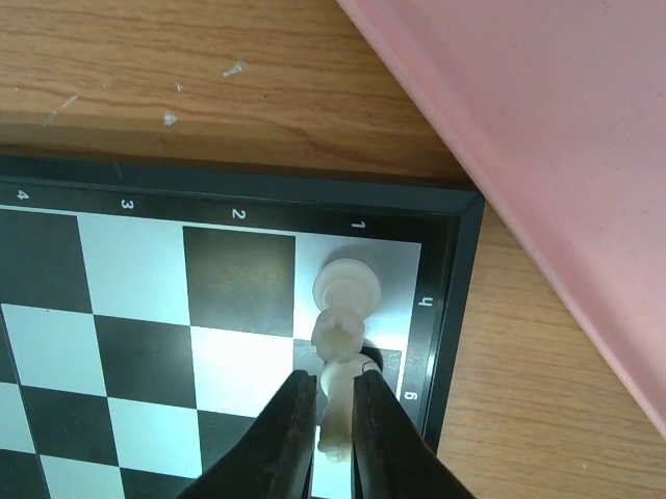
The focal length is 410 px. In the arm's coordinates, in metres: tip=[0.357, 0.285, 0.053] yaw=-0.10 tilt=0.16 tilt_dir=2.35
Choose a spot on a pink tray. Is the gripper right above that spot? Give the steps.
Pink tray: pixel (542, 93)
Spot straight below the gripper: (338, 393)
Error right in the picture ≈ 0.047 m
Error up in the picture ≈ 0.066 m
Picture right, in the arm's axes = (cos(yaw), sin(yaw)) = (cos(-0.10), sin(-0.10)) = (0.995, -0.100)
Picture up, in the arm's axes = (-sin(yaw), cos(yaw)) = (0.100, 0.995)
Move = error right · picture right + error up · picture up = 0.047 · (0.995, -0.100) + 0.066 · (0.100, 0.995) = (0.053, 0.061) m
Goal = tip + move = (0.357, 0.285) + (0.053, 0.061) = (0.410, 0.346) m
Length of the move = √(0.053² + 0.061²) = 0.081 m
Lined up (within 0.02 m)? 0.081 ≥ 0.02, so no
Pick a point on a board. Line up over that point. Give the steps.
Board: pixel (160, 312)
Spot straight below the gripper: (338, 393)
Error right in the picture ≈ -0.057 m
Error up in the picture ≈ 0.005 m
Picture right, in the arm's axes = (cos(yaw), sin(yaw)) = (cos(-0.10), sin(-0.10)) = (0.995, -0.100)
Picture up, in the arm's axes = (-sin(yaw), cos(yaw)) = (0.100, 0.995)
Move = error right · picture right + error up · picture up = -0.057 · (0.995, -0.100) + 0.005 · (0.100, 0.995) = (-0.056, 0.011) m
Goal = tip + move = (0.357, 0.285) + (-0.056, 0.011) = (0.301, 0.296) m
Length of the move = √((-0.056)² + 0.011²) = 0.057 m
Lined up to begin with (within 0.02 m)? 0.057 ≥ 0.02, so no
